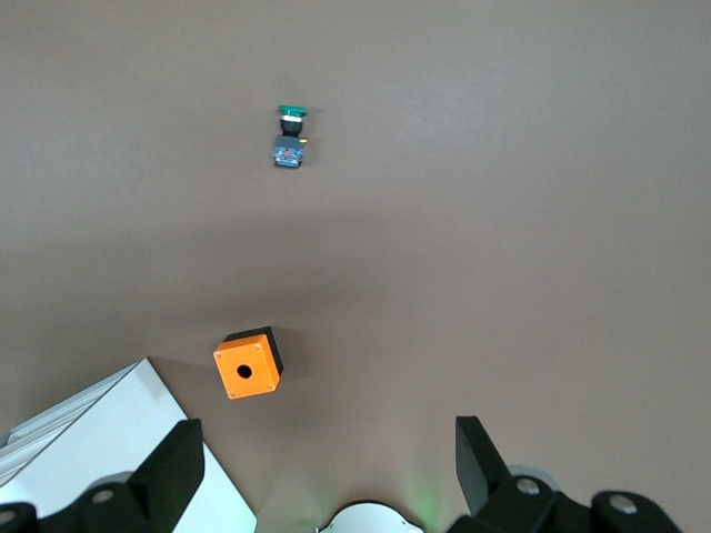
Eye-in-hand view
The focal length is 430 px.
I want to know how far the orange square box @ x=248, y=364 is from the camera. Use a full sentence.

The camera is separated from the orange square box @ x=248, y=364 by 61.3 cm.

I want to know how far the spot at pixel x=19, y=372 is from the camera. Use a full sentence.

The camera is separated from the spot at pixel x=19, y=372 by 70.6 cm.

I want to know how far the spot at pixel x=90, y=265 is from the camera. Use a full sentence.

The camera is separated from the spot at pixel x=90, y=265 by 65.4 cm.

